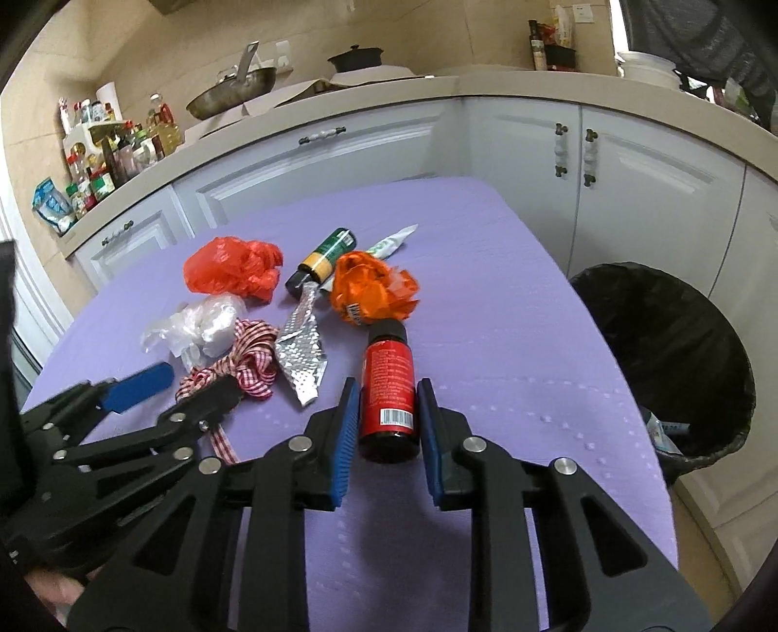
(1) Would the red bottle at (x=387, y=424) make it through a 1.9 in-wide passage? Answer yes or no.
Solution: Yes
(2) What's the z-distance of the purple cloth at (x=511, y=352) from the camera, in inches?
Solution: 5.9
